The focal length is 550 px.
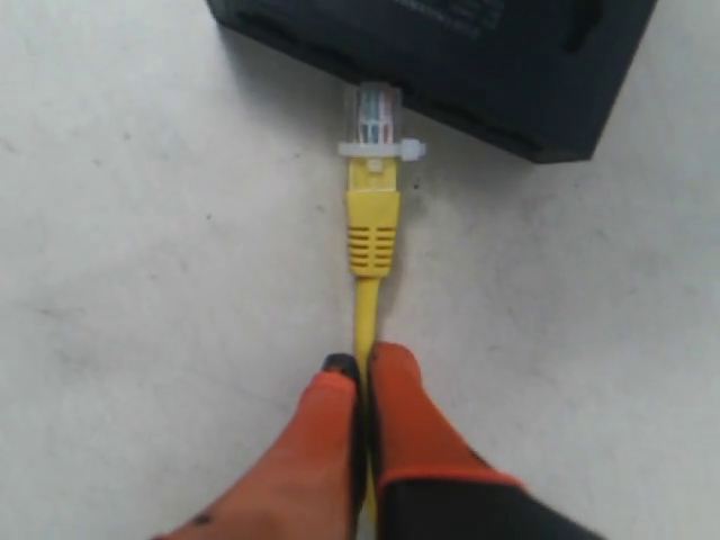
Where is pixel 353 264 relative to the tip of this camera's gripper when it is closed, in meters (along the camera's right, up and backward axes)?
(-0.003, 0.030, -0.001)

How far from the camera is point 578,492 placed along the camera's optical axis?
0.144 metres

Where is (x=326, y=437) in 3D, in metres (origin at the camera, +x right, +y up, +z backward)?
(-0.005, -0.028, -0.083)

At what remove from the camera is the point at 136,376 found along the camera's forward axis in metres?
0.127

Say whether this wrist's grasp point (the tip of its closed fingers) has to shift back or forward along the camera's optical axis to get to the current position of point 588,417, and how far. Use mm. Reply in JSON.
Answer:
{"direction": "forward", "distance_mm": 23}

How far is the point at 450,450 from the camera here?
0.256ft

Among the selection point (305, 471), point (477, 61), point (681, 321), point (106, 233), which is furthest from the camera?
point (681, 321)

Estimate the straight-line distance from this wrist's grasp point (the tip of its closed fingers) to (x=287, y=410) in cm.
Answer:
2.3

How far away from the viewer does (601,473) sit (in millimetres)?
145

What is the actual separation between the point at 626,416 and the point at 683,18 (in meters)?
0.101

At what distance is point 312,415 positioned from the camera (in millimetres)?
90

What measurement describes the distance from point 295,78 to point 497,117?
1.89 inches

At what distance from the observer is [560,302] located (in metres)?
0.139

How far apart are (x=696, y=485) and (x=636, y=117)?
98mm

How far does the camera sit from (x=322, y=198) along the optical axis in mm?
129

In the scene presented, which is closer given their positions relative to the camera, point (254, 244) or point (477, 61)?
point (477, 61)

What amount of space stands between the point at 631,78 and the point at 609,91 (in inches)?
1.56

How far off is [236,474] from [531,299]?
8.3cm

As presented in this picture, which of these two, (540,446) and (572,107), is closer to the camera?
(572,107)

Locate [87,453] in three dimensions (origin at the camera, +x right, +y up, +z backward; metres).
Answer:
(-0.062, -0.047, -0.128)

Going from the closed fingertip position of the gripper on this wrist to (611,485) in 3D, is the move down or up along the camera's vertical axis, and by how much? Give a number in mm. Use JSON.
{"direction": "down", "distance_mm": 28}

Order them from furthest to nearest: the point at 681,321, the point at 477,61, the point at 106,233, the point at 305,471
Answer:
the point at 681,321 > the point at 106,233 > the point at 477,61 > the point at 305,471

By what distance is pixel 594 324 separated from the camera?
0.141m

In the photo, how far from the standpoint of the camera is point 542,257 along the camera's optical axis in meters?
0.138

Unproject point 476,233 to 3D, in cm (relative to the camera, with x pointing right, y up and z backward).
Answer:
(2.9, 0.3, -13.5)
